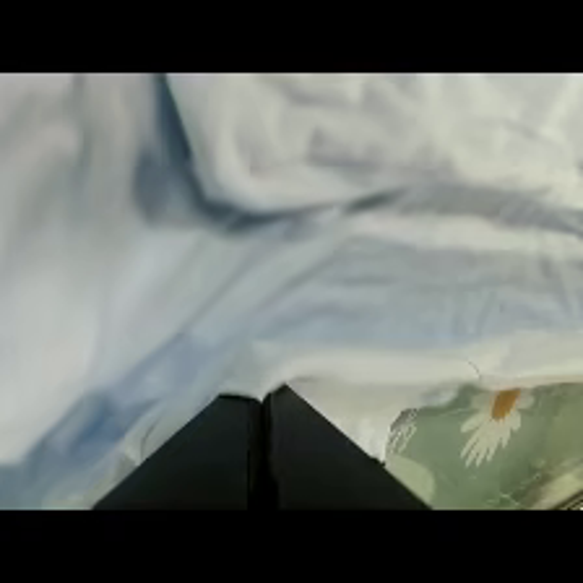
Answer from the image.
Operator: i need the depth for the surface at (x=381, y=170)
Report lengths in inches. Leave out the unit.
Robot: 10.6
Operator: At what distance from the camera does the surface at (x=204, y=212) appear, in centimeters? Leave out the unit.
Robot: 21.9
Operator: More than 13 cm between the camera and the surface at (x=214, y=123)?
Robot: yes
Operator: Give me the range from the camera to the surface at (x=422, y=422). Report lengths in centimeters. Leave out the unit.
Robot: 39.4
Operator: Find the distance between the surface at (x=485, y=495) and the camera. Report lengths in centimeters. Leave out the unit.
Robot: 52.5
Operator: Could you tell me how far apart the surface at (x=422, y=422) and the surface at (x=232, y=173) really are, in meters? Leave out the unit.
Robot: 0.240
